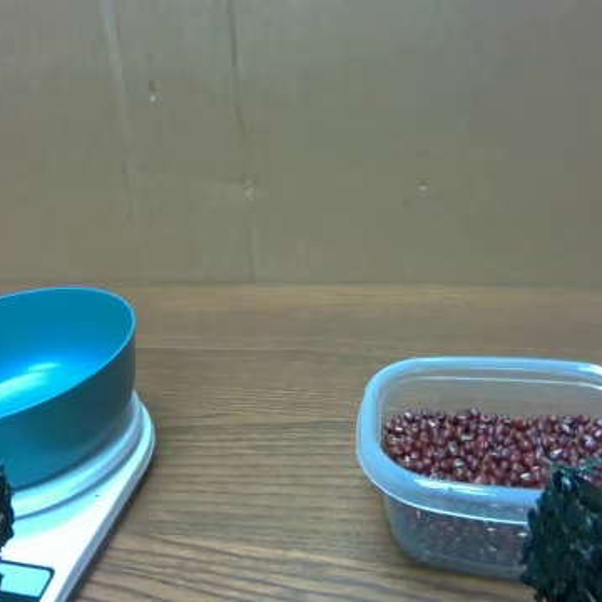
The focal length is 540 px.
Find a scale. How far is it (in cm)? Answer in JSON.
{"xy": [69, 509], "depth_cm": 31.3}
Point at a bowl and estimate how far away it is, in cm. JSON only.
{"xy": [2, 385], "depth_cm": 39.7}
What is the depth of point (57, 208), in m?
0.669
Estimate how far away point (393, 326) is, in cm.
52.8
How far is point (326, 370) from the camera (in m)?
0.470
